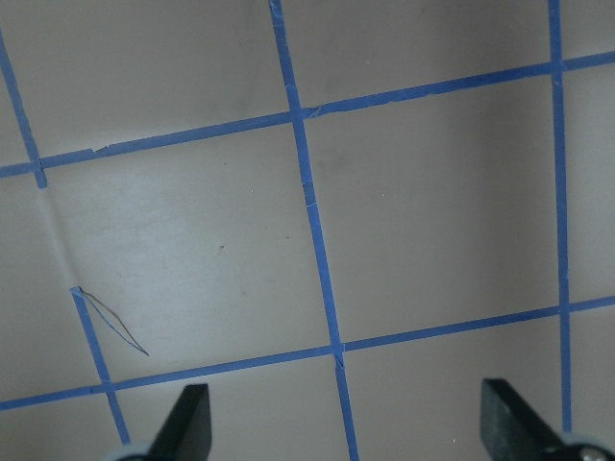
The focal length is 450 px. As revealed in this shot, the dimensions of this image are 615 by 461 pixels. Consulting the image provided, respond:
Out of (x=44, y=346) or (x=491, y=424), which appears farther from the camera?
(x=44, y=346)

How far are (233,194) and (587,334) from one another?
398 millimetres

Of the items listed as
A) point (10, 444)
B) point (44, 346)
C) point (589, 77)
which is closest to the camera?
point (589, 77)

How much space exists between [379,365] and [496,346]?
4.94 inches

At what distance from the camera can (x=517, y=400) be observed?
127mm

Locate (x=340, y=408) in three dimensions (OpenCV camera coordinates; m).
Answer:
(0.034, 0.195, 0.489)

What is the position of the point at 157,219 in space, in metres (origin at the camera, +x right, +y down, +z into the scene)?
(-0.147, -0.011, 0.431)

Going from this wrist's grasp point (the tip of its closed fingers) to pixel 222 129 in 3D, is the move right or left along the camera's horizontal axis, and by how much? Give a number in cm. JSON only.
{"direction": "left", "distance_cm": 9.2}

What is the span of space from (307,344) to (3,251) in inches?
12.40

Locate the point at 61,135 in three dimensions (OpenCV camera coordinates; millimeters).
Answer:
(-228, -87, 409)

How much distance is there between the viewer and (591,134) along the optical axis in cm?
41.8

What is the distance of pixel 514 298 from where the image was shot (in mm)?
459

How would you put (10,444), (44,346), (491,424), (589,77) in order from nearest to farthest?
1. (491,424)
2. (589,77)
3. (44,346)
4. (10,444)

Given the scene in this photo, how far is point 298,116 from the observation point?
0.41m

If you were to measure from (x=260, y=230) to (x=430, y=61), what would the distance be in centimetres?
21.9

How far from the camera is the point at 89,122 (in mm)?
406

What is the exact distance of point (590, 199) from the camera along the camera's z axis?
0.43 m

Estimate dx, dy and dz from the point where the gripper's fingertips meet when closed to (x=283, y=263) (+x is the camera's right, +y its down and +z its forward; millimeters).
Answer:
(-37, -25, 285)

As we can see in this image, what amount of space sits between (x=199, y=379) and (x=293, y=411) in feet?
0.35

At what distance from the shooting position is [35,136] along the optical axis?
40.9cm

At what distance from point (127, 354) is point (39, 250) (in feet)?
0.45

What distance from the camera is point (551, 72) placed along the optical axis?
403mm

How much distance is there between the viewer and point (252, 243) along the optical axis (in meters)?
0.44

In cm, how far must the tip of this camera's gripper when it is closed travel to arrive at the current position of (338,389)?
34.3

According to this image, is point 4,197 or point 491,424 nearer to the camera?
point 491,424

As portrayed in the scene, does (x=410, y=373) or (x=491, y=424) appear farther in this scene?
(x=410, y=373)

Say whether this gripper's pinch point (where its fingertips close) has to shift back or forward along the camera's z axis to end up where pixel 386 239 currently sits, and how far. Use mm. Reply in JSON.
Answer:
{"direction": "forward", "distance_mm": 281}
